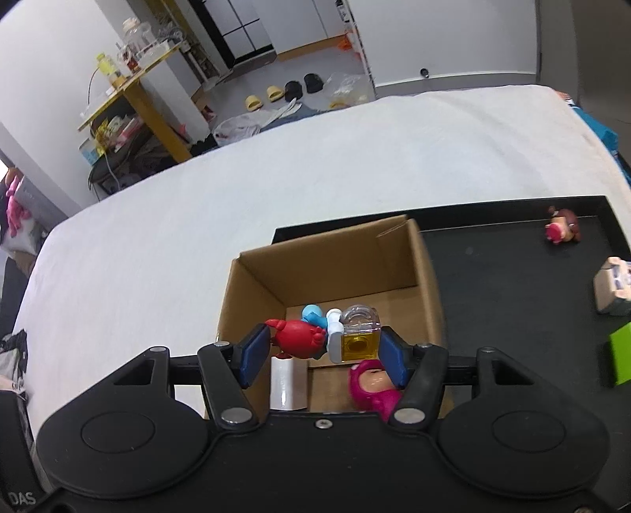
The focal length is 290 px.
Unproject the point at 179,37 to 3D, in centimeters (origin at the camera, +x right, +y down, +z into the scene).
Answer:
(-139.5, -215.7, 196.7)

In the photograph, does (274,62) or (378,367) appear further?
(274,62)

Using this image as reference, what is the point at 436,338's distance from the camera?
15.4 cm

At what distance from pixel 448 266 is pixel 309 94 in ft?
5.290

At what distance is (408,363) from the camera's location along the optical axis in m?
0.090

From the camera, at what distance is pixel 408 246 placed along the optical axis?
221mm

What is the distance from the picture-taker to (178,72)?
2.065 meters

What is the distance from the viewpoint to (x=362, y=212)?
1.175ft

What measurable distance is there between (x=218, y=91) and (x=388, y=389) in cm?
278.5

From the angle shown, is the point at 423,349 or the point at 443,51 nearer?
the point at 423,349

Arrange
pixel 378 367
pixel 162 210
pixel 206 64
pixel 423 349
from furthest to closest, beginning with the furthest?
pixel 206 64 > pixel 162 210 > pixel 378 367 > pixel 423 349

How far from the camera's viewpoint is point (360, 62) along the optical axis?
161.5 centimetres

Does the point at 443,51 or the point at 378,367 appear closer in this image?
the point at 378,367

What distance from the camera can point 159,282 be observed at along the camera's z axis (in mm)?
416

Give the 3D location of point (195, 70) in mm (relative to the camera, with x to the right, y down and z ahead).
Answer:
(-1290, -1914, 2301)

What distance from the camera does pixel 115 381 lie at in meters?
0.063

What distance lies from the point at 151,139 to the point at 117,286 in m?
1.253

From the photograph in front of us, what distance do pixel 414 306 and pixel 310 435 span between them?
0.224 m

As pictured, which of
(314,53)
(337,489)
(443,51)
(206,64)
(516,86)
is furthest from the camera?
(206,64)

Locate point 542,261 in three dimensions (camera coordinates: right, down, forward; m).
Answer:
(0.222, 0.000, 0.241)

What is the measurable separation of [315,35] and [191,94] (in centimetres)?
127.0

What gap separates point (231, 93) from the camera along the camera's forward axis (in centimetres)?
204.8

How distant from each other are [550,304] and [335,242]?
0.703 feet
